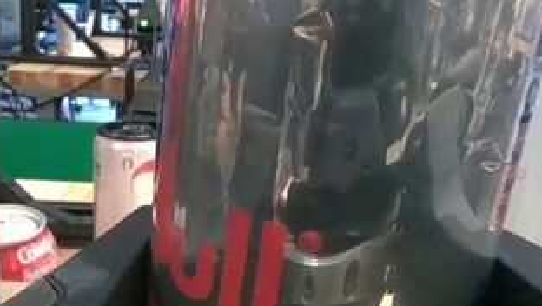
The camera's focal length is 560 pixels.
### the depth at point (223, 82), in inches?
2.6

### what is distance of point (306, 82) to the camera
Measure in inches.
2.5

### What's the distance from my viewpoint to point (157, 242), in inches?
3.2

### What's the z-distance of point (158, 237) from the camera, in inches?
3.1

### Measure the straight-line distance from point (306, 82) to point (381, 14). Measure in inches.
0.4

